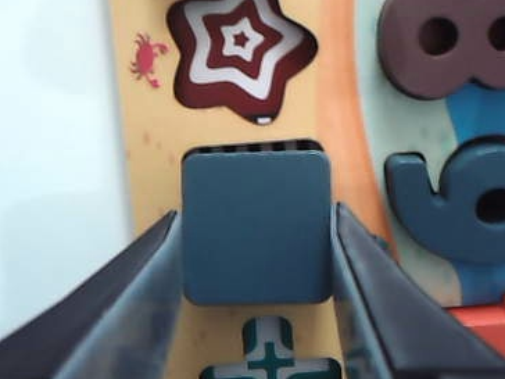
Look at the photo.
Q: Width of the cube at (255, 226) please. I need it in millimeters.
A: 31 mm
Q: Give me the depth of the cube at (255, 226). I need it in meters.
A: 0.131 m
